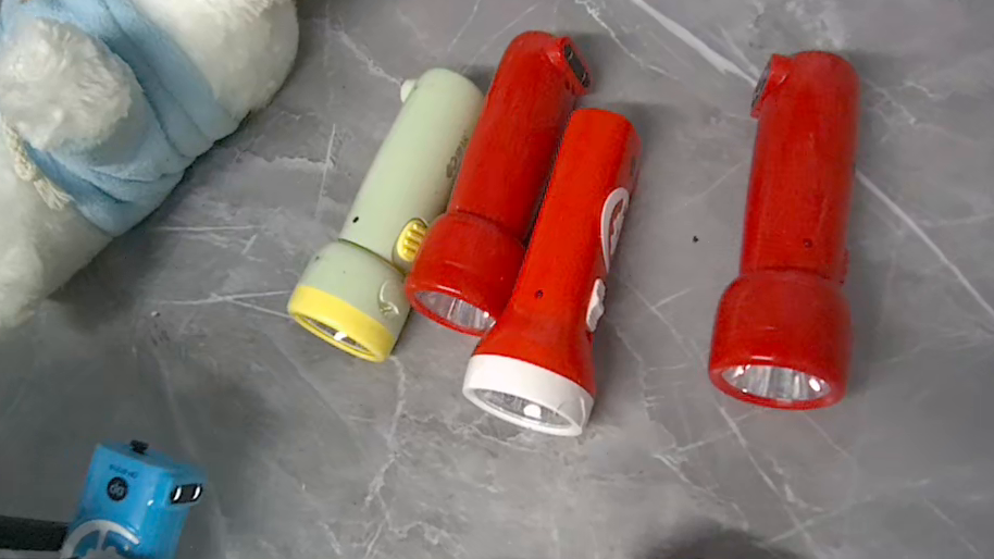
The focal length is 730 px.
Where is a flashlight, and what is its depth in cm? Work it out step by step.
Position in the image: (780, 334)
Opposite edges: (773, 407), (817, 52)
Size in pixels = sqrt((817 - 773)^2 + (407 - 52)^2) = 358 px
Real size: about 12.1 cm
Distance = focal length * real size / size in pixels = 730 * 12.1 / 358 = 24.7 cm
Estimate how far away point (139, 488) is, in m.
0.271
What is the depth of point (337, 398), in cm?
32.6
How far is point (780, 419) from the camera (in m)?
0.266
